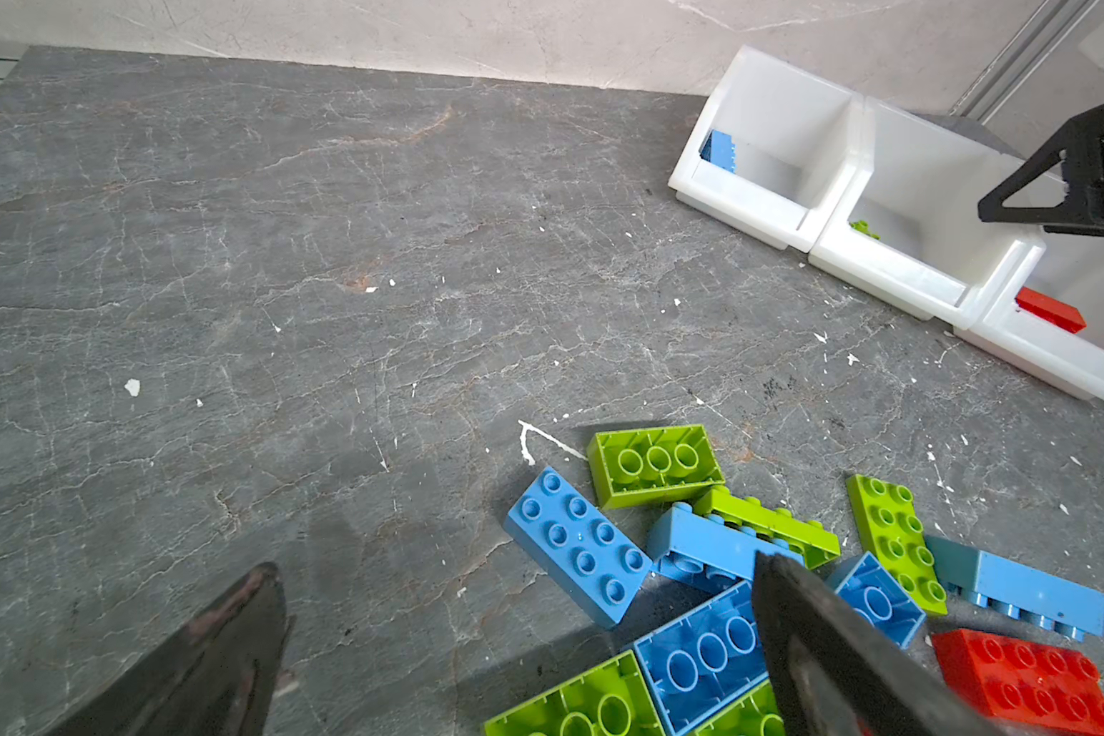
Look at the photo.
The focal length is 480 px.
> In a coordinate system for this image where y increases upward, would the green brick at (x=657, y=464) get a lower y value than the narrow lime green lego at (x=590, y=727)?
no
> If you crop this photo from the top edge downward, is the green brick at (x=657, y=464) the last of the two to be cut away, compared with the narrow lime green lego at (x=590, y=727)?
no
